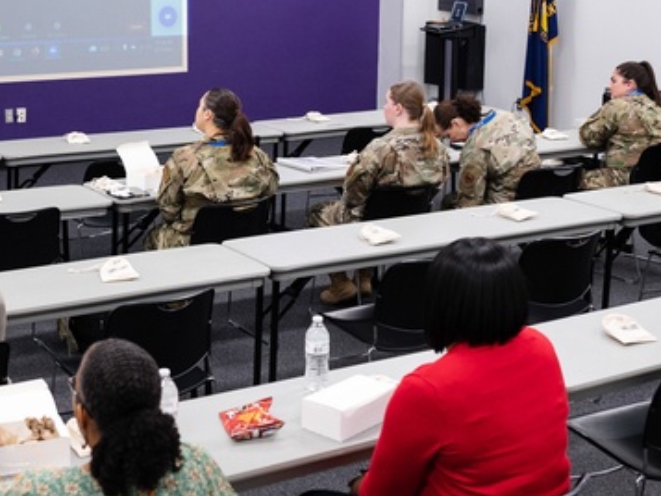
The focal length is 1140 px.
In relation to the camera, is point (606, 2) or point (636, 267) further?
point (606, 2)

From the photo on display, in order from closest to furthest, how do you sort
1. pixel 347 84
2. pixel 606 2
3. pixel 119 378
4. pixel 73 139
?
pixel 119 378 < pixel 73 139 < pixel 606 2 < pixel 347 84

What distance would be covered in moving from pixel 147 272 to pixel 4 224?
0.92 meters

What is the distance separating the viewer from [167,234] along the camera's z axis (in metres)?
5.41

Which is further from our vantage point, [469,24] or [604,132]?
[469,24]

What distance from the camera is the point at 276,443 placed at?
2940mm

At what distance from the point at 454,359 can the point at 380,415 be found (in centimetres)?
57

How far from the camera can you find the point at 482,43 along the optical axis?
420 inches

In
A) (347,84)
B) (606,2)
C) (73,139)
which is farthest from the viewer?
(347,84)

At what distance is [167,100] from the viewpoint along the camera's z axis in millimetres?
10240

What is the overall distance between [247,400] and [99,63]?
7084 millimetres

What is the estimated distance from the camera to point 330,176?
6.33m

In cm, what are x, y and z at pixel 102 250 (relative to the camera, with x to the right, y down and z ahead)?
(-143, 1, 710)

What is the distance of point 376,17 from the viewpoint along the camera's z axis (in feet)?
37.3

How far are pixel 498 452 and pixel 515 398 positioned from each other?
0.40 ft

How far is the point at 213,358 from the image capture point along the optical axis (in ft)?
17.8

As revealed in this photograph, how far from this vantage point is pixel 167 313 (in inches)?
150

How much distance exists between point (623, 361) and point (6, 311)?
1.94 m

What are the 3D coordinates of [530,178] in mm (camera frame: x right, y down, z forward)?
(1044, -373, 6048)

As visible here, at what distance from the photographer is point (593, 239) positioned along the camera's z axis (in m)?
4.86

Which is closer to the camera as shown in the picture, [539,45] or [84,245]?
[84,245]

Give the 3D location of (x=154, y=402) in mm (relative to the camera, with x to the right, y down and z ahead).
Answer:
(-320, 276, 2085)

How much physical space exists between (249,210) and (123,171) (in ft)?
5.46
